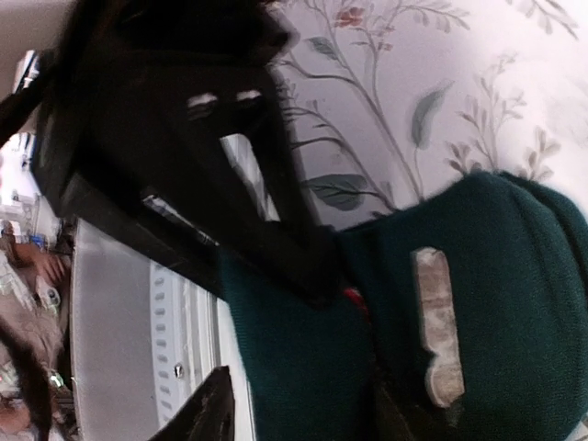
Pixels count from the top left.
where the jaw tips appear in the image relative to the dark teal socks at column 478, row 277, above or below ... below
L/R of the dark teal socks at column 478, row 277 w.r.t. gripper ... right
